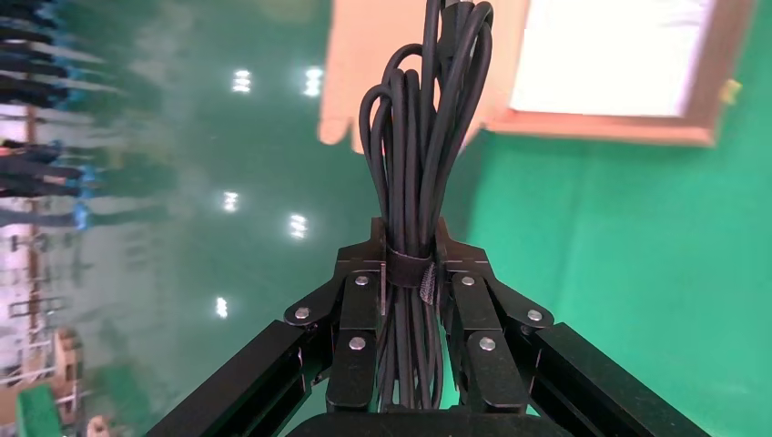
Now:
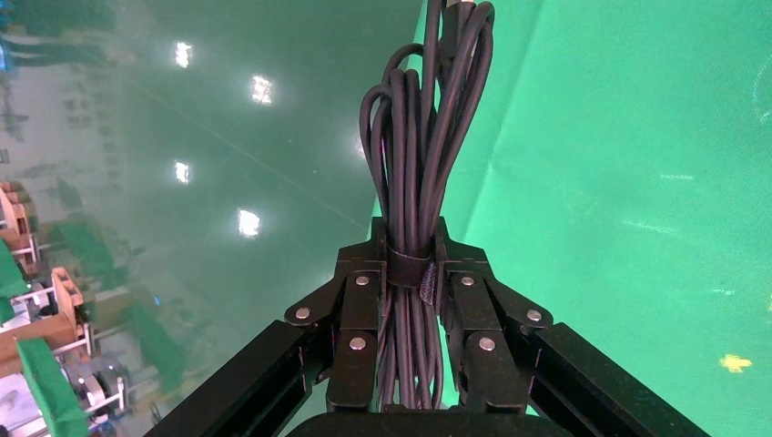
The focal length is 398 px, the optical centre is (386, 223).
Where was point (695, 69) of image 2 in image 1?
[717, 292]
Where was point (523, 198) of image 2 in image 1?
hidden
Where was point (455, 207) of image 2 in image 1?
hidden
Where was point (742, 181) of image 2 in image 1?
out of view
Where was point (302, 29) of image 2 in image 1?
[361, 233]
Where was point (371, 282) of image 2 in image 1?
on the gripper
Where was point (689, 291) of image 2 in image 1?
out of view
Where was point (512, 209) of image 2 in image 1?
hidden
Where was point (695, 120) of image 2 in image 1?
[730, 334]
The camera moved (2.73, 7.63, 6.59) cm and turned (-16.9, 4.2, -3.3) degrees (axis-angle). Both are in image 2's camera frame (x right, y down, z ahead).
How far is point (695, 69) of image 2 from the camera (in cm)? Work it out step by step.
In image 1: (717, 292)
Lens distortion: small
With the camera's turn undone = (717, 292) rotated by (16.9, -4.2, 3.3) degrees = (666, 190)
Shift in y = 190 − 69 = 121 px
Pixels from centre = 190 − 223 = -33 px
Depth = (focal length × move down − pixels from centre × move ahead) / shift = (398 × 7.63 − (-33) × 6.59) / 121 = (3036.74 − (-217.47)) / 121 = 3254.21 / 121 = 26.9 cm
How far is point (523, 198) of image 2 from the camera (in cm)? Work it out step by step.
In image 1: hidden, so can't triangulate
Estimated depth ≈ 35.5 cm
